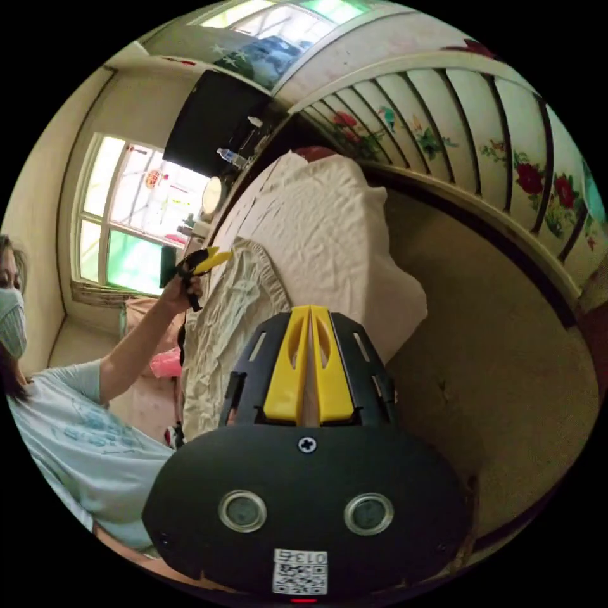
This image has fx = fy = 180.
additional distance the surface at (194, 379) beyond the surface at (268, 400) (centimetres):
58.4
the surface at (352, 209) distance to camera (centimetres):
23.7
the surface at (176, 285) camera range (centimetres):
37.3
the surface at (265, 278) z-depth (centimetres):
34.0
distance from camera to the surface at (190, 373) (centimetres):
71.8
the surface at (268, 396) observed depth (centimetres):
6.5
